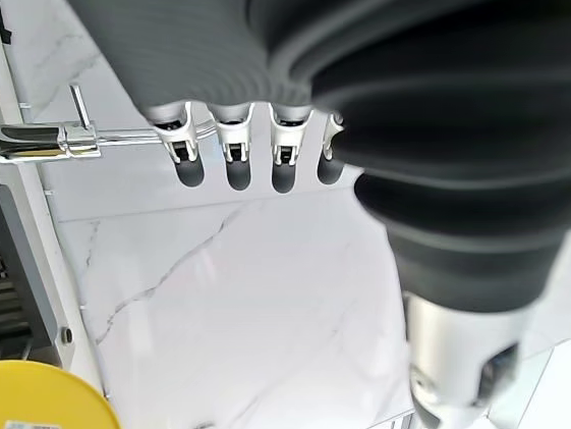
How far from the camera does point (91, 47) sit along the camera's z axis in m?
0.469

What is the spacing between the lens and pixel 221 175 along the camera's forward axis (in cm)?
59.7

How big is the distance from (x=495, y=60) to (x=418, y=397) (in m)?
0.093

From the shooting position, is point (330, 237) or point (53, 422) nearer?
point (53, 422)

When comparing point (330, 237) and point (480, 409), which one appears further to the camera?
point (330, 237)

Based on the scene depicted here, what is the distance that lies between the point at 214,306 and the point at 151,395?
263 millimetres

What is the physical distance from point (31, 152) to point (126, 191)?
0.204 metres

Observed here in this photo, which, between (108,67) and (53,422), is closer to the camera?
(53,422)

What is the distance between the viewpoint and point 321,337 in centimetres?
85.1

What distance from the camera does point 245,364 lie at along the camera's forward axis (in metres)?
0.783

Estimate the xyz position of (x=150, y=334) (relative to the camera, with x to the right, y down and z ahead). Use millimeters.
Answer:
(-284, 253, 656)

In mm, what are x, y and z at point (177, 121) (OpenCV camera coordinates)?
(-39, -34, 119)

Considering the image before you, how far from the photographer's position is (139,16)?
0.068m

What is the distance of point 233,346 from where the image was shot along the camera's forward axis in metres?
0.750

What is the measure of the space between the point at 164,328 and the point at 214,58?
27.26 inches

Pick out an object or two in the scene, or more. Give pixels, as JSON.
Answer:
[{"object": "marble wall", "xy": [238, 307]}]

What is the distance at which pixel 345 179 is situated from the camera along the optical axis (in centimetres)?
70.1

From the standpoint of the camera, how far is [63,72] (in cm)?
46.5
